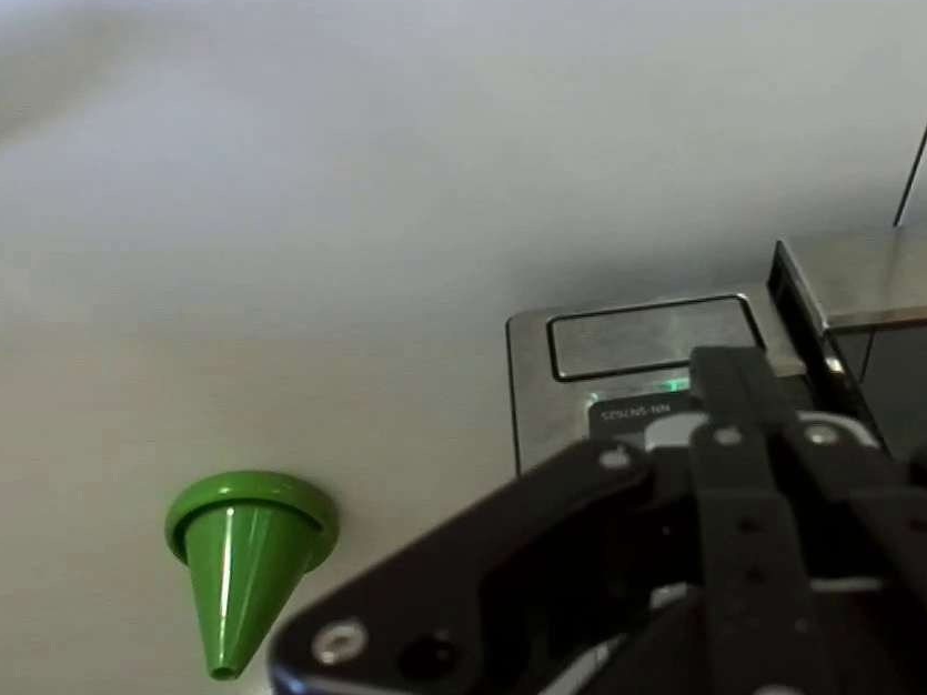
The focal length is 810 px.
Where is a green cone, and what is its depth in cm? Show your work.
Location: (253, 526)
Edges: (169, 511), (286, 599)
Span in the image = sqrt((286 - 169)**2 + (599 - 511)**2) = 146 px
True span ~ 6.0 cm
Distance = focal length * true span / span in the image = 810 * 6.0 / 146 = 33.3 cm
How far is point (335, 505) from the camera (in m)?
0.358
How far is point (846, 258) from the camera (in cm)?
25.3
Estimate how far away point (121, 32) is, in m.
0.217
